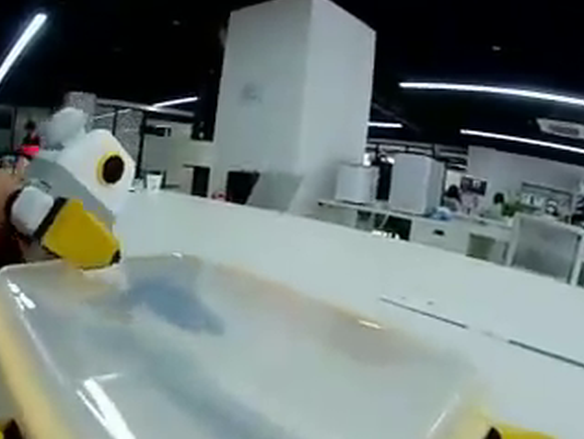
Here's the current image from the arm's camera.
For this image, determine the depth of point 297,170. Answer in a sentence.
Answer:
From where the picture was taken, point 297,170 is about 3.061 m away.
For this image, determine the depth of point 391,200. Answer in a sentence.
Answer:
From where the picture was taken, point 391,200 is about 2.629 m away.
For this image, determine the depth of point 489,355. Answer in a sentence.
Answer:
From where the picture was taken, point 489,355 is about 0.322 m away.
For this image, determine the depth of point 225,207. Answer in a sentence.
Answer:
From where the picture was taken, point 225,207 is about 1.342 m away.
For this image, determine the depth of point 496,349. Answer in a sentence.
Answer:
From where the picture was taken, point 496,349 is about 0.335 m away.
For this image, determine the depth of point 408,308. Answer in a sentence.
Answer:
From where the picture was taken, point 408,308 is about 0.444 m away.
